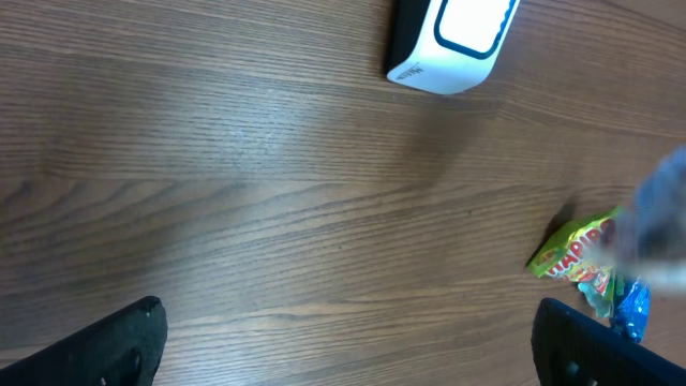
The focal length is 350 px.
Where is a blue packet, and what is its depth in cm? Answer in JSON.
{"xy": [637, 299], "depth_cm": 48.2}
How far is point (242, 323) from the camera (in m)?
0.32
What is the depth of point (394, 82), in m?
0.35
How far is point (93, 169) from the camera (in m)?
0.26
